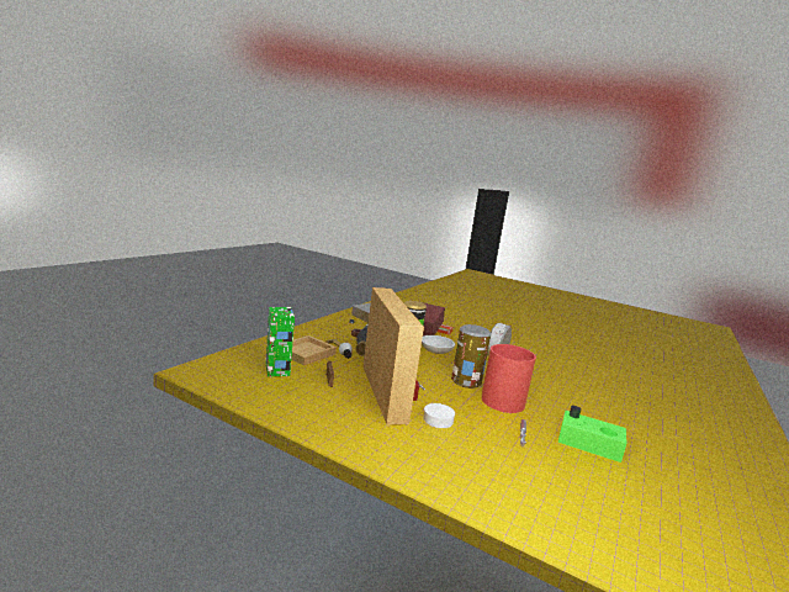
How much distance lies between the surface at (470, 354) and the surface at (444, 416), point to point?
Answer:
18 centimetres.
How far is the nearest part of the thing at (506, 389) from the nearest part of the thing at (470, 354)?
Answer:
2 centimetres.
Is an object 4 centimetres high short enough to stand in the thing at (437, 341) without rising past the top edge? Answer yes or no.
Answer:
No.
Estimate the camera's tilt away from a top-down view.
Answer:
75°.
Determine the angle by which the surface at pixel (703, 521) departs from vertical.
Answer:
90°.
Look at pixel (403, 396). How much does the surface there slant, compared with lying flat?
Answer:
90°.
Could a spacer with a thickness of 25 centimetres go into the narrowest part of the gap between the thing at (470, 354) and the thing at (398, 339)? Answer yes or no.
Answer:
No.
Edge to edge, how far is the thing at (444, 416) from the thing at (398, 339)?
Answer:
3 centimetres.
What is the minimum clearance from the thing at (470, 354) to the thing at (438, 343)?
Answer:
10 centimetres.
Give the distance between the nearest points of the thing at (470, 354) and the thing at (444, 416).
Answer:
13 centimetres.
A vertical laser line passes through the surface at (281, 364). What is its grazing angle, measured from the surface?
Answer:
0°.
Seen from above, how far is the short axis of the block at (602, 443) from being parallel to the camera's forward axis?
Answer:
24°.
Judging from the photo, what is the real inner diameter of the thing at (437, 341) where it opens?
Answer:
8 centimetres.
